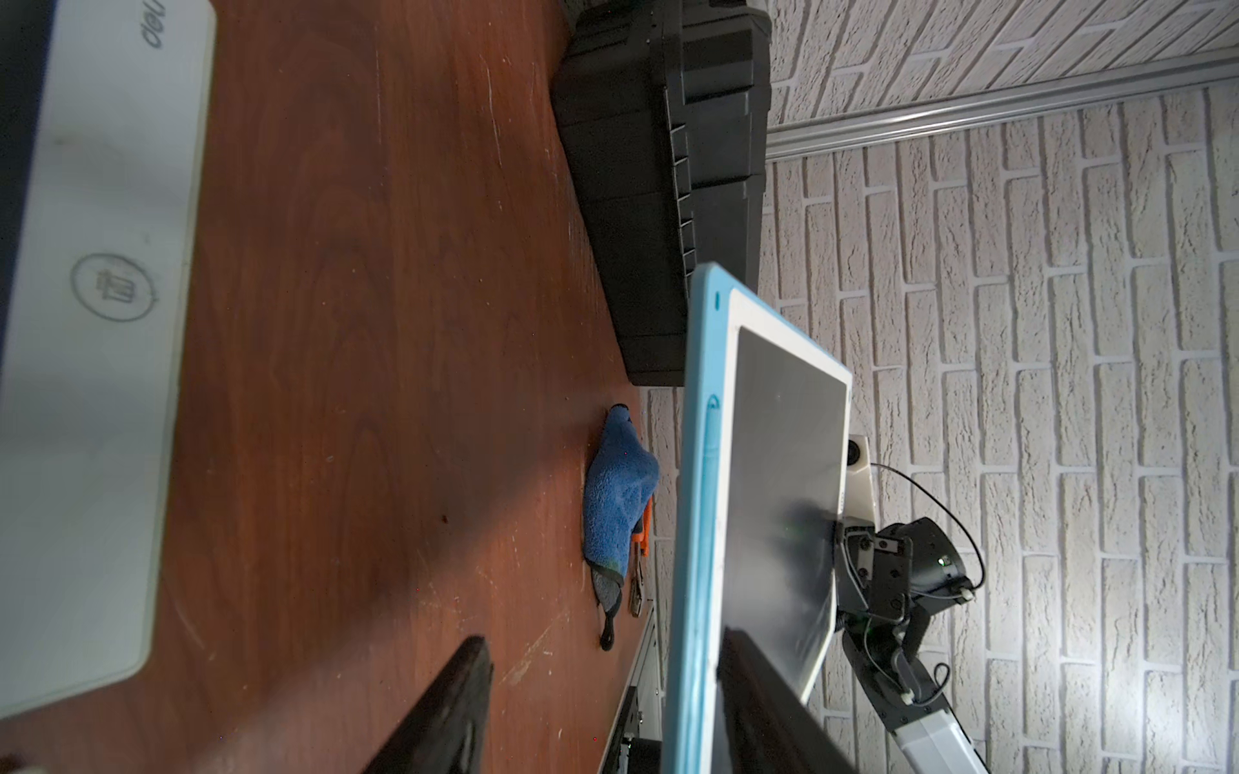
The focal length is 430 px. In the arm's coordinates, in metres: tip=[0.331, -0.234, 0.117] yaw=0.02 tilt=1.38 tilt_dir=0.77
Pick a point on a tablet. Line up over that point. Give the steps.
Tablet: pixel (746, 471)
Where the gripper would land: (250, 620)
Offset right in the picture ≈ 0.045 m
Offset up in the picture ≈ 0.038 m
Picture right, in the arm's axes = (cos(yaw), sin(yaw)) = (cos(0.02), sin(0.02)) = (1.000, 0.020)
Picture up, in the arm's axes = (-sin(yaw), cos(yaw)) = (-0.020, 1.000)
Move = offset right * picture right + offset up * picture up = 0.045 * (1.000, 0.020) + 0.038 * (-0.020, 1.000) = (0.044, 0.039) m
Target = tip + move = (0.331, -0.234) + (0.044, 0.039) = (0.375, -0.195) m
Length of the move = sqrt(0.044^2 + 0.039^2) = 0.059 m
Lined up to begin with (within 0.02 m)? 0.059 >= 0.02, so no
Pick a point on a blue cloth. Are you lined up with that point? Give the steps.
Blue cloth: pixel (621, 479)
Where the gripper would land: (250, 620)
Offset right in the picture ≈ 0.320 m
Offset up in the picture ≈ 0.064 m
Picture right, in the arm's axes = (cos(yaw), sin(yaw)) = (cos(0.02), sin(0.02)) = (1.000, 0.020)
Picture up, in the arm's axes = (-sin(yaw), cos(yaw)) = (-0.020, 1.000)
Move = offset right * picture right + offset up * picture up = 0.320 * (1.000, 0.020) + 0.064 * (-0.020, 1.000) = (0.319, 0.070) m
Target = tip + move = (0.331, -0.234) + (0.319, 0.070) = (0.650, -0.164) m
Length of the move = sqrt(0.319^2 + 0.070^2) = 0.327 m
Lined up (within 0.02 m)? 0.327 >= 0.02, so no
